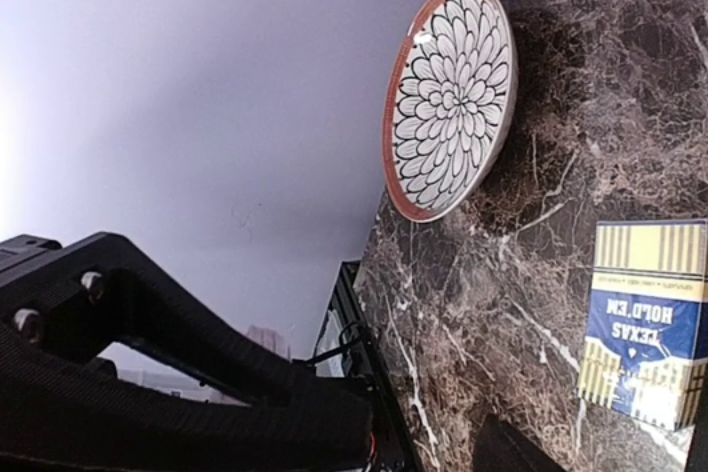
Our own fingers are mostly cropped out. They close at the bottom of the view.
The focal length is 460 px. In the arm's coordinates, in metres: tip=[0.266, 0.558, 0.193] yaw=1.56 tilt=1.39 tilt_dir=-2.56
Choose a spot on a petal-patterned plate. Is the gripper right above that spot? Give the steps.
Petal-patterned plate: at (450, 96)
Where the gripper would land: (685, 399)
Gap right in the image: about -0.131 m
Gap up in the image: about 0.279 m
Image right, in the arm's axes = (cos(yaw), sin(yaw)) = (cos(1.56), sin(1.56)) = (0.011, 1.000)
Image up, in the arm's axes = (-sin(yaw), cos(yaw)) = (-1.000, 0.011)
Move = gap right * image right + gap up * image up = -0.131 * (0.011, 1.000) + 0.279 * (-1.000, 0.011) = (-0.280, -0.128) m
New position = tip + move = (0.266, 0.558) + (-0.280, -0.128) = (-0.014, 0.430) m
Distance to move = sqrt((-0.280)^2 + (-0.128)^2) = 0.308 m
Lined up (within 0.02 m)? 0.308 >= 0.02, so no
